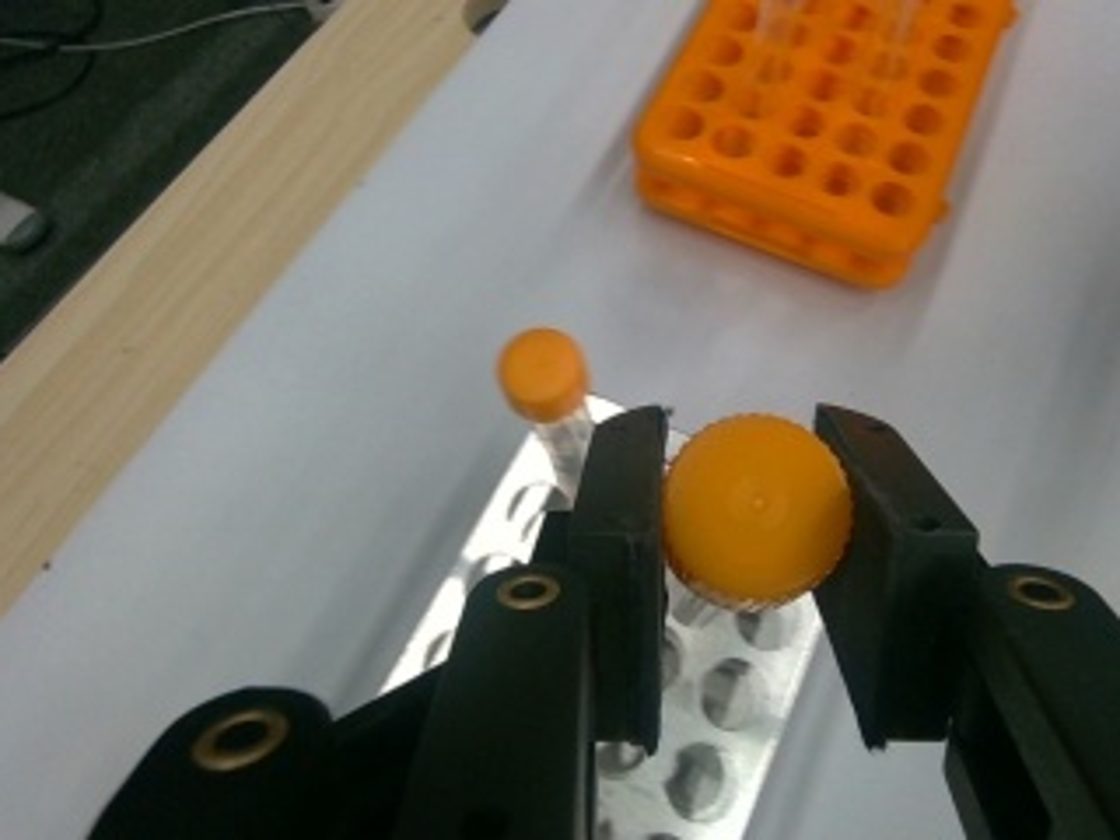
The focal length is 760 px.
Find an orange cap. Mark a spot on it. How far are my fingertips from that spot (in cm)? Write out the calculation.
Where the fingertips would meet: pixel (733, 470), depth ~ 11.4 cm
Orange cap: pixel (757, 505), depth ~ 8.3 cm
Forward = object depth - fingertip depth = 8.3 - 11.4 = -3.1 cm
Right of the fingertips ~ 0.0 cm
Down from the fingertips ~ 0.2 cm
Total distance = sqrt(forward**2 + right**2 + down**2) = sqrt((-3.1)**2 + 0.0**2 + 0.2**2) = 3.1 cm
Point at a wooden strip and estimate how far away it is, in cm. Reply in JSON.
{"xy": [36, 442], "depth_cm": 32.3}
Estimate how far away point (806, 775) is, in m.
0.263
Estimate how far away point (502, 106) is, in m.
0.371
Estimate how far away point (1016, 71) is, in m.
0.388
